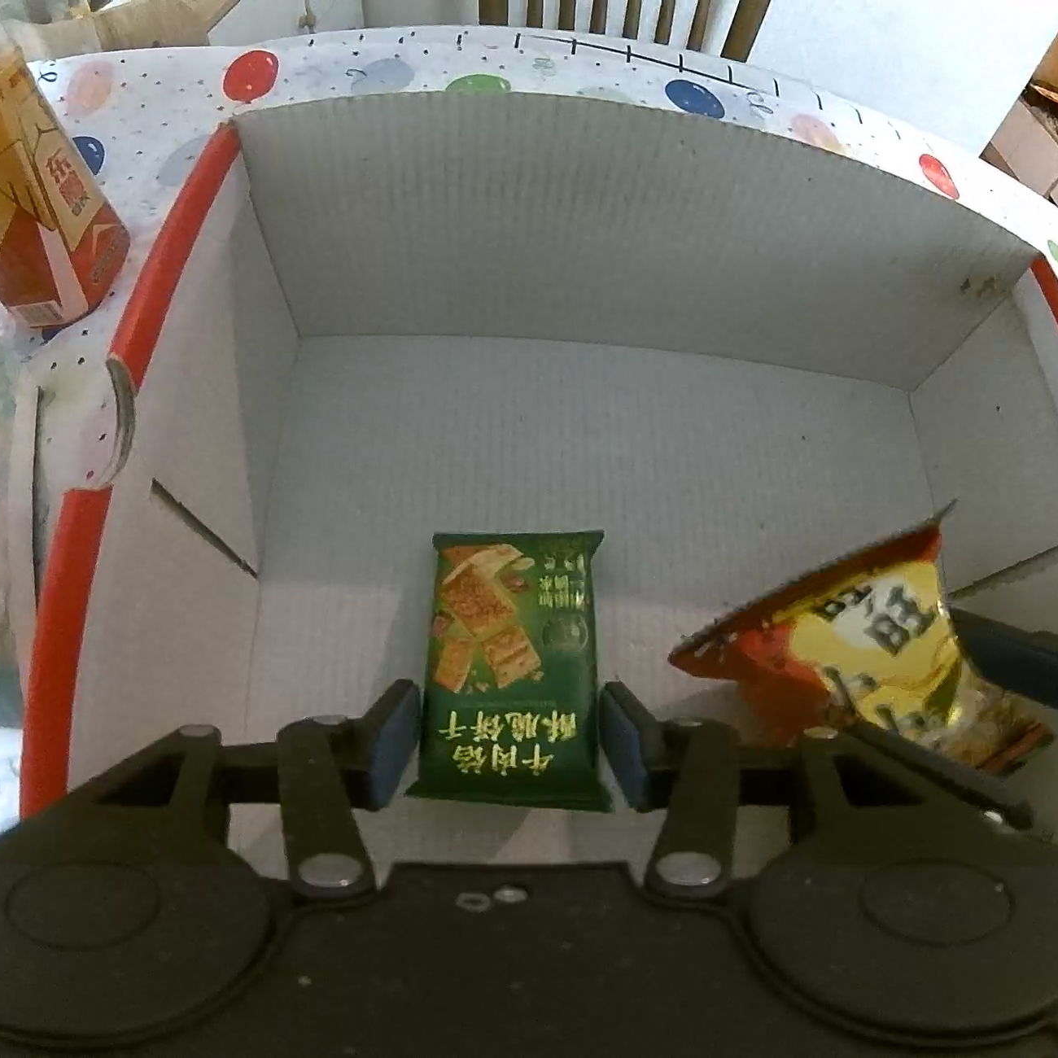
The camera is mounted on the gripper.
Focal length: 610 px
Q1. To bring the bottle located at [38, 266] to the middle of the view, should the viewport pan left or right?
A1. Left.

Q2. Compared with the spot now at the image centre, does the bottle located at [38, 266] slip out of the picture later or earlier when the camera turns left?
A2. Later.

